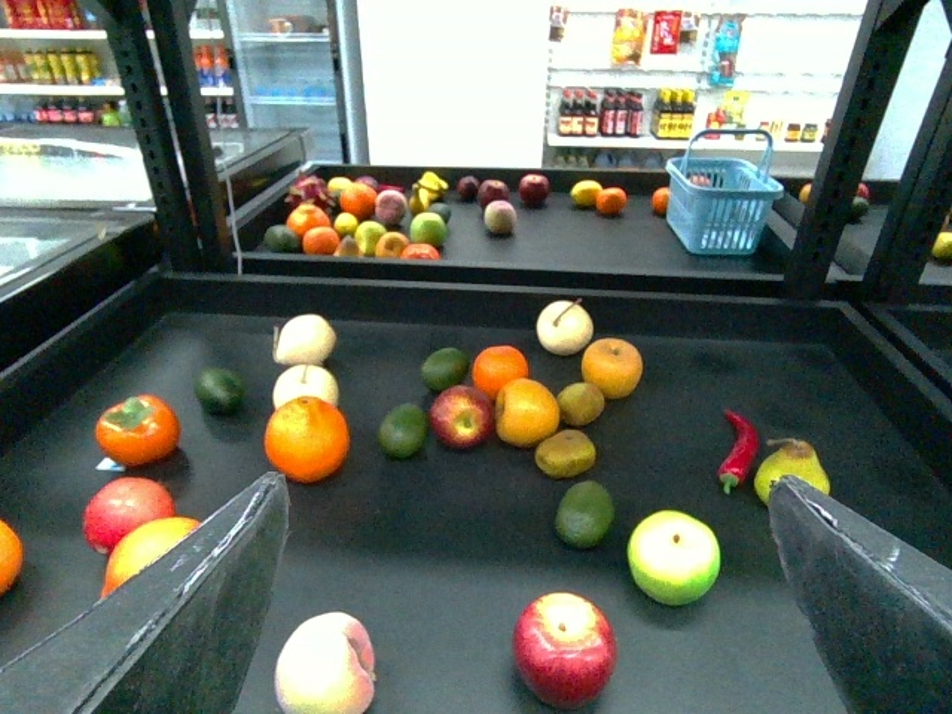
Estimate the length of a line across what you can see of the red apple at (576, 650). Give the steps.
Physical span ≈ 8.0 cm
Endpoints: (513, 650), (616, 650)
Apparent span = 616 − 513 = 103 px
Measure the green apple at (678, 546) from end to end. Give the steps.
Physical span ≈ 8.7 cm
Endpoints: (652, 598), (694, 516)
Apparent span = √((694 − 652)² + (598 − 516)²) = 92 px
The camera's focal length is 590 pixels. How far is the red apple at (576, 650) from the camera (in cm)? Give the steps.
Depth = focal length × physical span ÷ apparent span = 590 × 8.0 ÷ 103 = 45.8 cm
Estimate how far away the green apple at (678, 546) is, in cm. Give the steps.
Depth = focal length × physical span ÷ apparent span = 590 × 8.7 ÷ 92 = 55.8 cm
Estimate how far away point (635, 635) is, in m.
0.531
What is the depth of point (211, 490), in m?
0.682
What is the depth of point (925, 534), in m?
0.637
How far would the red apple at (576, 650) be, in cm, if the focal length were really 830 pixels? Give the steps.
Depth = focal length × physical span ÷ apparent span = 830 × 8.0 ÷ 103 = 64.5 cm
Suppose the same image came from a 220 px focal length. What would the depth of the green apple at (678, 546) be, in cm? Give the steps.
Depth = focal length × physical span ÷ apparent span = 220 × 8.7 ÷ 92 = 20.8 cm
